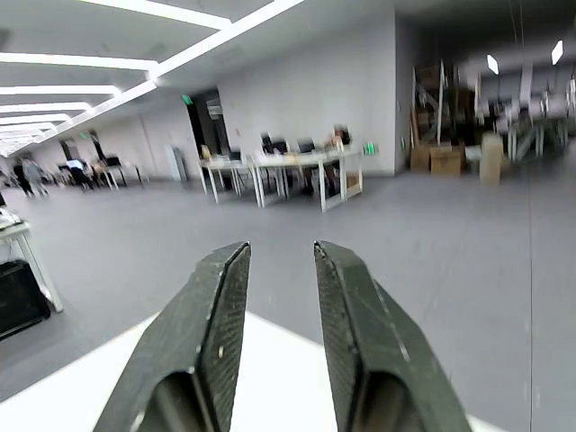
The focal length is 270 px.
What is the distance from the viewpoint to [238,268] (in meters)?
0.076

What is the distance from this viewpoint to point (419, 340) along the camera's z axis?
0.195 ft

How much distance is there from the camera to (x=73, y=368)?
21.49 inches

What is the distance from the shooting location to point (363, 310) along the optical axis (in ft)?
0.205

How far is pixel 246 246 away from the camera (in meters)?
0.088

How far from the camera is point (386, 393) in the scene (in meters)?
0.057
